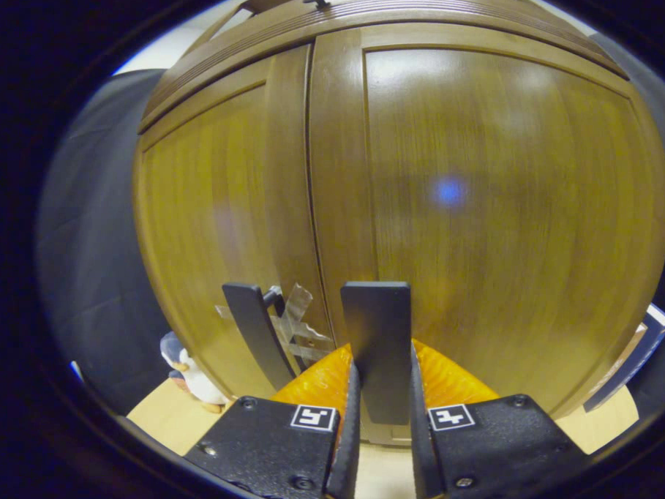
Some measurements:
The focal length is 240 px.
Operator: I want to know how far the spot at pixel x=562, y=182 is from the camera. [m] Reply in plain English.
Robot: In camera coordinates, the spot at pixel x=562, y=182 has a depth of 0.074 meters.
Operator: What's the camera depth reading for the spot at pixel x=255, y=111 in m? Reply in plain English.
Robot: From where the picture was taken, the spot at pixel x=255, y=111 is about 0.132 meters away.
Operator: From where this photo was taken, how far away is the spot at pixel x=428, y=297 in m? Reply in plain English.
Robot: The estimated depth of the spot at pixel x=428, y=297 from the camera is 0.127 meters.
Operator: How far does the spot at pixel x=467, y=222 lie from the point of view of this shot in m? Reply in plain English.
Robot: The spot at pixel x=467, y=222 has a depth from the camera of 0.105 meters.
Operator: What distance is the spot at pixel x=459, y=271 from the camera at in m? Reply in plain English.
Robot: Relative to the camera, the spot at pixel x=459, y=271 sits at a depth of 0.114 meters.
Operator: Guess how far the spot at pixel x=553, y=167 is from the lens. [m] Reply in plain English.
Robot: Looking through the camera, the spot at pixel x=553, y=167 is about 0.074 meters away.
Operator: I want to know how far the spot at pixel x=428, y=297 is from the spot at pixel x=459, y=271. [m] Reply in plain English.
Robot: Going straight from the spot at pixel x=428, y=297 to the spot at pixel x=459, y=271 covers 0.027 meters.
